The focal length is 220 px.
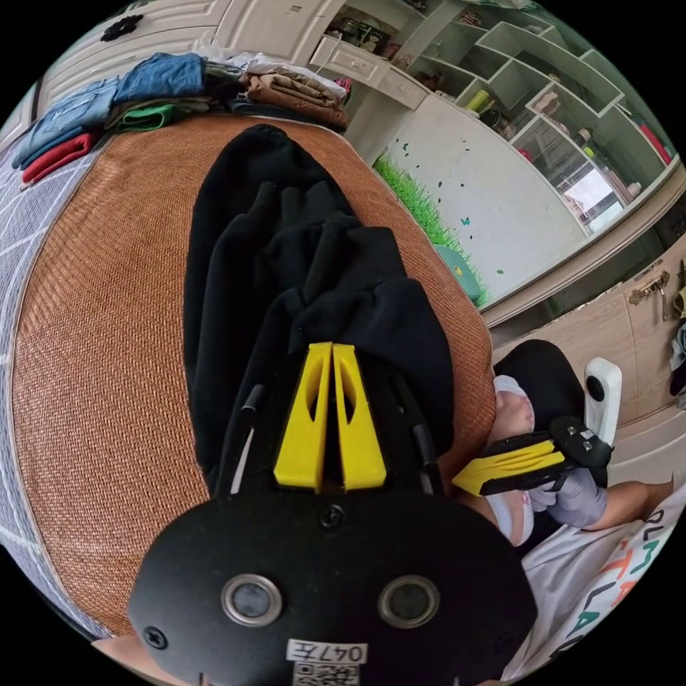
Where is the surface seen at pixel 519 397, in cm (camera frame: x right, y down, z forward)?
(27.6, 8.3, 28.0)

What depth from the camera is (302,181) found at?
26.0 cm

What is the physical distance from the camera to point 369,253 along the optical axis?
22.2 cm

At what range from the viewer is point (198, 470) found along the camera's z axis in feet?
0.494

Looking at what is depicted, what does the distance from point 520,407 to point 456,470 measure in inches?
5.58

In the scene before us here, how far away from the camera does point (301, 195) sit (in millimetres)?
241

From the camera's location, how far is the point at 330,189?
263 mm

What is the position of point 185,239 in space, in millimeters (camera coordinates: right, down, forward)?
(-210, -141, 236)

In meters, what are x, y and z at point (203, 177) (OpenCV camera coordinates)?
(-0.255, -0.309, 0.294)

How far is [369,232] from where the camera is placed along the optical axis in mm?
228

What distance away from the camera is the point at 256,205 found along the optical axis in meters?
0.215

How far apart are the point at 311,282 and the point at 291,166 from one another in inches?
7.97

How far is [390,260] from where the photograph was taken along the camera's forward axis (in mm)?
220

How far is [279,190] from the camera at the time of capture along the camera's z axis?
24.0 cm
